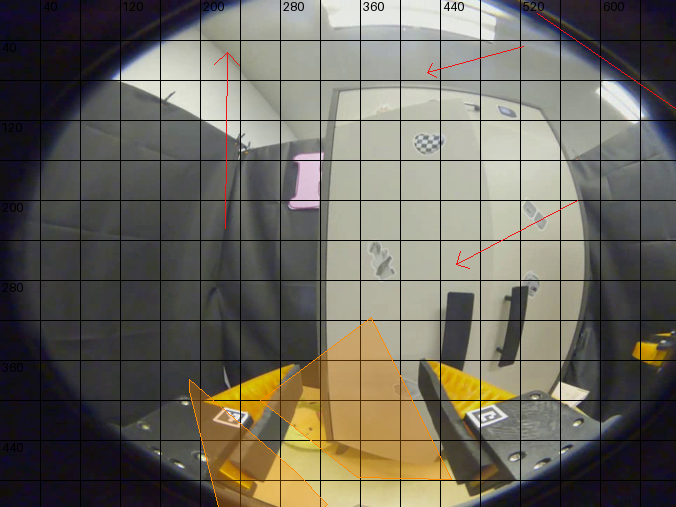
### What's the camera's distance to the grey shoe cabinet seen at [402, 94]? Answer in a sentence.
It's about 38.3cm away.

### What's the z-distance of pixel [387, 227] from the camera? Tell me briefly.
33.6cm.

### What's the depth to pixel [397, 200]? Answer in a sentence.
I'd say 33.1cm.

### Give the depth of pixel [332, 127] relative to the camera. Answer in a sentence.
The camera is 42.1cm from pixel [332, 127].

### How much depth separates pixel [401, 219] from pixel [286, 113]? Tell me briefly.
About 168.1cm.

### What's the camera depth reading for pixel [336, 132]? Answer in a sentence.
It's roughly 41.2cm from the lens.

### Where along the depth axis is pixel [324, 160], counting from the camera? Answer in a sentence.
Pixel [324, 160] sits about 41.5cm away.

